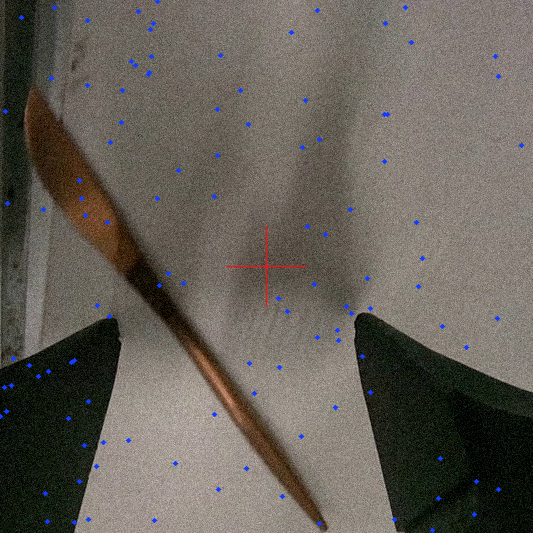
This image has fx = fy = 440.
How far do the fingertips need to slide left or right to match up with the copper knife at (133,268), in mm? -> Probably 33 mm to the left.
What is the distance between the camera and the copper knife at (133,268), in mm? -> The copper knife at (133,268) sits about 142 mm away.
